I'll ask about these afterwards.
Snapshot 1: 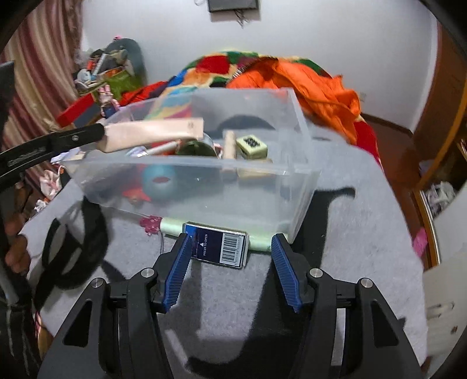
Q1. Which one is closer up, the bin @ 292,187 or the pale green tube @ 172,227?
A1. bin

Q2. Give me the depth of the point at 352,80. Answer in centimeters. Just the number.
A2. 117.6

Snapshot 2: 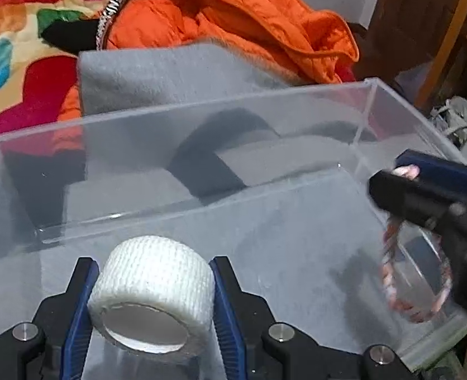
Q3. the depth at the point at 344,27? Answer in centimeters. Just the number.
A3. 49.8

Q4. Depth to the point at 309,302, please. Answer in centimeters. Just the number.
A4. 19.0

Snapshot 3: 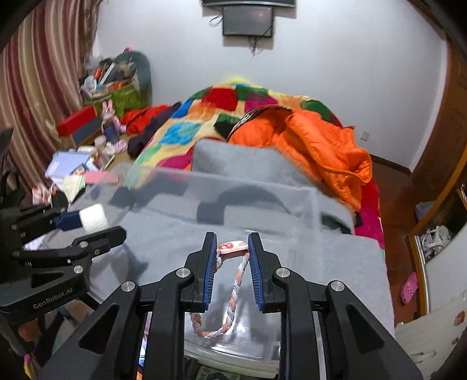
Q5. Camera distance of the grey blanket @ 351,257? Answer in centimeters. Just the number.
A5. 18.4

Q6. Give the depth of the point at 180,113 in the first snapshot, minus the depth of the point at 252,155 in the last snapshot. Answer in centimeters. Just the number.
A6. -11.1

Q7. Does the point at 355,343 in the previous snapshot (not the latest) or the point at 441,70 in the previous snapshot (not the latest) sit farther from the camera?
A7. point at 441,70 in the previous snapshot (not the latest)

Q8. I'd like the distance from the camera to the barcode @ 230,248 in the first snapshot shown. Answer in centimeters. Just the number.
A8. 12.7

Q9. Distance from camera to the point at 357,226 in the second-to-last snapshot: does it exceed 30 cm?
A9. no

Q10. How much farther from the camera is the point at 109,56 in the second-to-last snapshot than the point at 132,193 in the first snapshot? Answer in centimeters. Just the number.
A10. 15.4

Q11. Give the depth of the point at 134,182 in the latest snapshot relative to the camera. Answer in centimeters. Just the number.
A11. 23.4

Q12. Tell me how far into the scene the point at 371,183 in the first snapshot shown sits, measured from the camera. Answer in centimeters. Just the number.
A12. 17.1

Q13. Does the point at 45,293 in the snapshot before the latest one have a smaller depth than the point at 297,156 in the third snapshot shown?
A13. yes

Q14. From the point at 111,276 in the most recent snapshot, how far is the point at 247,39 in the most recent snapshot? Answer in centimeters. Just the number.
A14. 167.3

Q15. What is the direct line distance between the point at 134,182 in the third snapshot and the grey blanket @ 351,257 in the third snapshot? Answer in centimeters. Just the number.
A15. 31.3

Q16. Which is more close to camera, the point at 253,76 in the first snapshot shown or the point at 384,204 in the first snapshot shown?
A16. point at 384,204 in the first snapshot shown

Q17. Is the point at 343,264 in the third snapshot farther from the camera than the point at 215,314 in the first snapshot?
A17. yes

